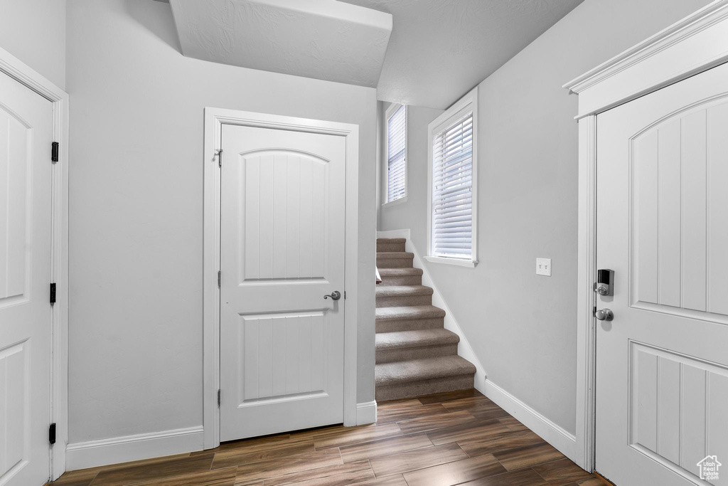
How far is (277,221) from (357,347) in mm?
1006

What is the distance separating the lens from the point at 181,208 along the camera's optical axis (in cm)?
195

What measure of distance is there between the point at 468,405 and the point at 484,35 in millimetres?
2628

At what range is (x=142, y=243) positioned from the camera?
189 centimetres

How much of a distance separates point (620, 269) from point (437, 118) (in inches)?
97.8

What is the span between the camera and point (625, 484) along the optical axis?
1.63m

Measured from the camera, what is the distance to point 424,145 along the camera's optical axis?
13.1 feet

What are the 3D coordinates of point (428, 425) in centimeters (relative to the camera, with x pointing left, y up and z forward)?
(-44, -124, 225)

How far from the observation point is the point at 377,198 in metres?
5.86

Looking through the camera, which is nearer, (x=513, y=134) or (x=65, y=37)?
(x=65, y=37)

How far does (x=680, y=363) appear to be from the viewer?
4.66 feet

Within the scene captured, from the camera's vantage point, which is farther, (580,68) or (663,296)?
(580,68)

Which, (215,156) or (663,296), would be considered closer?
(663,296)

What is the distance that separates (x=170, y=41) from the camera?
1921 mm

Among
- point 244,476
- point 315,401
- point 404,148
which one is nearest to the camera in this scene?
point 244,476

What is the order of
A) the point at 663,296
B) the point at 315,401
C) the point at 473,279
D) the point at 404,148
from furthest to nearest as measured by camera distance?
1. the point at 404,148
2. the point at 473,279
3. the point at 315,401
4. the point at 663,296

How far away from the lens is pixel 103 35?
1.83 m

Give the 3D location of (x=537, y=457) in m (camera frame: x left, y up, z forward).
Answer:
(-1.00, -1.24, 1.92)

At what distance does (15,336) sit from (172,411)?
0.85m

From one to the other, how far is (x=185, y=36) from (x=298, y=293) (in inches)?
63.5

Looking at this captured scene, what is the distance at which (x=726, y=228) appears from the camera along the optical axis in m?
1.28

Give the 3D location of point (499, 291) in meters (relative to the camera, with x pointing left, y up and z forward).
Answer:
(-1.05, -0.37, 2.56)

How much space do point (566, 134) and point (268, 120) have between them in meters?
1.80
